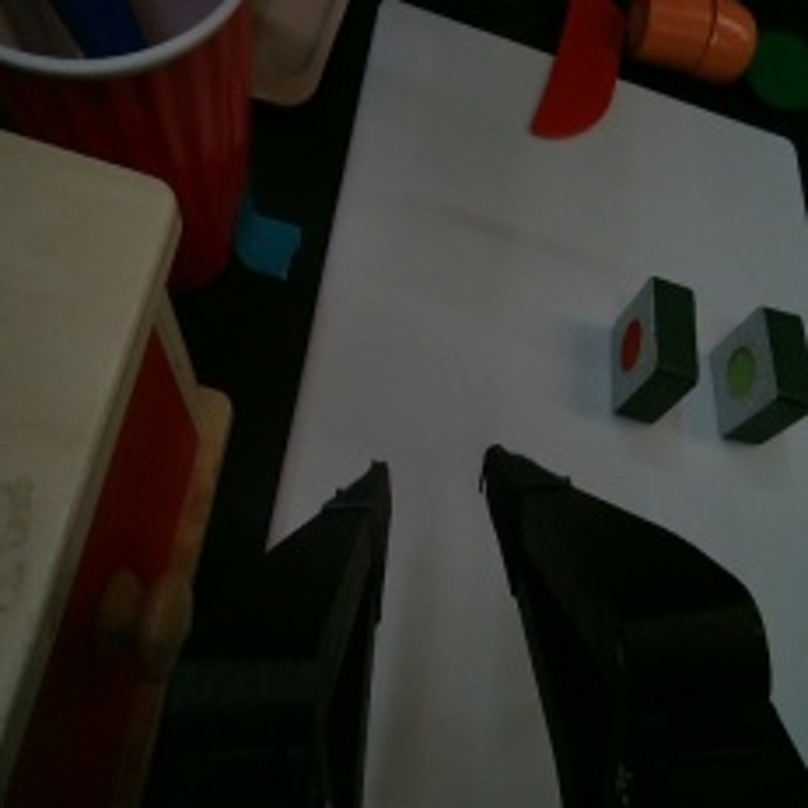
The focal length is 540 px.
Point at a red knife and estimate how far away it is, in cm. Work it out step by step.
Position in the image: (582, 47)
Opposite edges: (560, 34), (620, 51)
Span in the image = √((620 - 560)² + (51 - 34)²) = 62 px
Actual span ≈ 3.8 cm
Distance from the camera = focal length · actual span / span in the image = 540 · 3.8 / 62 = 33.1 cm
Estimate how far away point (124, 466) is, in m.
0.135
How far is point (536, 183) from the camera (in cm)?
27.6
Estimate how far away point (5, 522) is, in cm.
9.8
